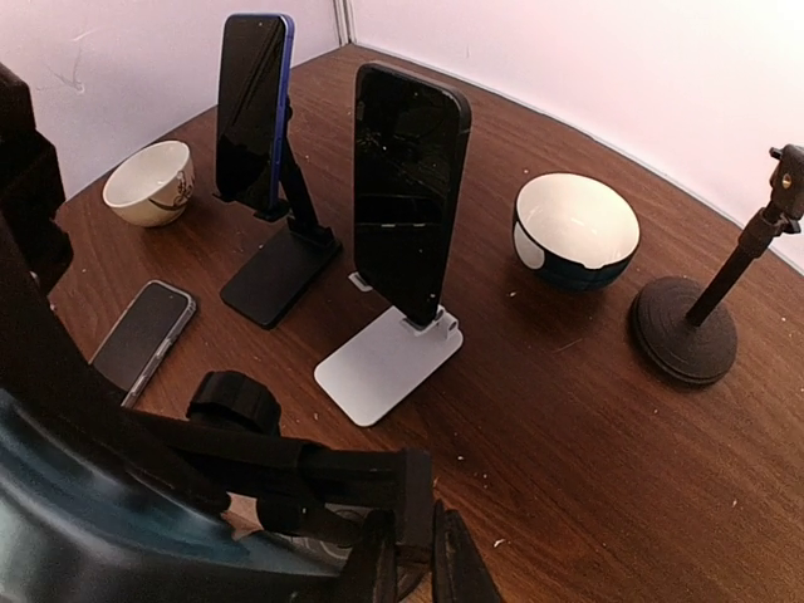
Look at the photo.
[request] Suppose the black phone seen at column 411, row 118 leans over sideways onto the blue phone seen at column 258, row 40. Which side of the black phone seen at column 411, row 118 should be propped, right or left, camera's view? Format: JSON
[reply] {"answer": "left"}
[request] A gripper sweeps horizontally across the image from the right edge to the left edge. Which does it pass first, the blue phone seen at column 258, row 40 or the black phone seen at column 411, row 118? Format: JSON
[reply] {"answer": "the black phone"}
